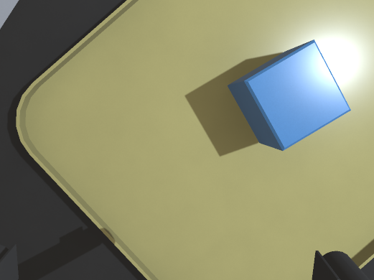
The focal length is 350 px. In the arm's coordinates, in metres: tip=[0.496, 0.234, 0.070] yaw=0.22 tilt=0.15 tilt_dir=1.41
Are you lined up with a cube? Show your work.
Cube: at (289, 97)
Where the gripper would land: (158, 179)
Offset right in the image ≈ 0.069 m
Offset up in the image ≈ 0.056 m
Image right, in the arm's axes = (cos(yaw), sin(yaw)) = (cos(0.22), sin(0.22)) = (0.976, 0.218)
Image up, in the arm's axes = (-sin(yaw), cos(yaw)) = (-0.218, 0.976)
Move = offset right × image right + offset up × image up = 0.069 × (0.976, 0.218) + 0.056 × (-0.218, 0.976) = (0.055, 0.070) m
Target = tip + move = (0.496, 0.234) + (0.055, 0.070) = (0.551, 0.304) m
Length of the move = √(0.055² + 0.070²) = 0.089 m
Lined up (within 0.02 m)? 0.089 ≥ 0.02, so no
